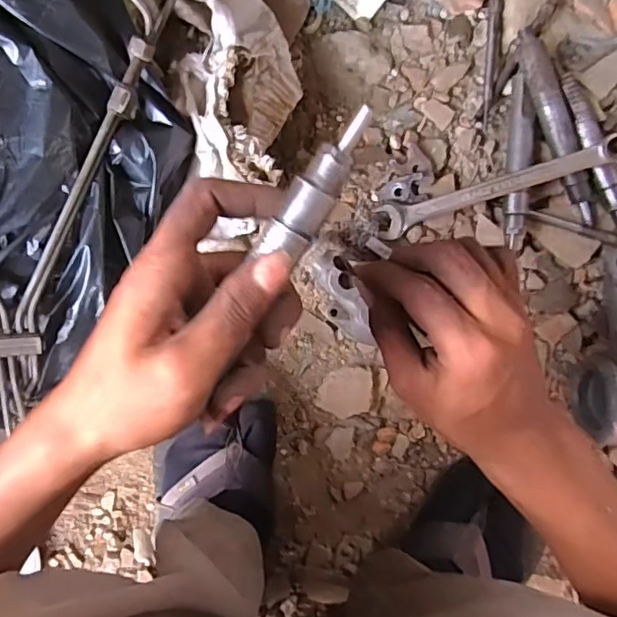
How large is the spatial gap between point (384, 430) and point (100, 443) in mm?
361

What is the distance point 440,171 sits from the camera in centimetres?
51.0

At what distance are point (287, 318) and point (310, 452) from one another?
322 millimetres

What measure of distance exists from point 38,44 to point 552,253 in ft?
1.486

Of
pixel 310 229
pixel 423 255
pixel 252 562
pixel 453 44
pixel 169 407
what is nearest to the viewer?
pixel 169 407

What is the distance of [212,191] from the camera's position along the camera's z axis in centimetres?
22.9

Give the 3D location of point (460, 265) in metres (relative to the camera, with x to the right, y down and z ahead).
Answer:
(0.076, -0.022, 0.292)

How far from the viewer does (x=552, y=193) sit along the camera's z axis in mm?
507

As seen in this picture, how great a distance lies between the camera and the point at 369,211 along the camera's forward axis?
1.681ft

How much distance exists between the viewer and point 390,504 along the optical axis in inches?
21.49

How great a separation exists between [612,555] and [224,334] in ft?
0.774

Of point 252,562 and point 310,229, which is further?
point 252,562

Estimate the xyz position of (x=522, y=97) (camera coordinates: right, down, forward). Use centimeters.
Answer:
(17.8, -18.0, 48.7)

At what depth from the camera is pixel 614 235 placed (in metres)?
0.498

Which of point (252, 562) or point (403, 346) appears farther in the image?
point (252, 562)

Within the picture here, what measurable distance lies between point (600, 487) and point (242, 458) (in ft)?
0.877

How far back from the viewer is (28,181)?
358mm

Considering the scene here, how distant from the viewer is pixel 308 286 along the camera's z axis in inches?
20.09

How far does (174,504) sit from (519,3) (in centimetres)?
52.5

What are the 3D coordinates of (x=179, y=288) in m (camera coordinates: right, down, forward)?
(-0.054, -0.008, 0.219)

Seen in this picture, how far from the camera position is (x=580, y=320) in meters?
0.532

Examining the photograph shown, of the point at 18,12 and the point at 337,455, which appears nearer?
the point at 18,12

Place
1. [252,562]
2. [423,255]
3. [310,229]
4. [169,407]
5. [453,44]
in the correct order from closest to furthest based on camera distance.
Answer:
1. [169,407]
2. [310,229]
3. [423,255]
4. [252,562]
5. [453,44]
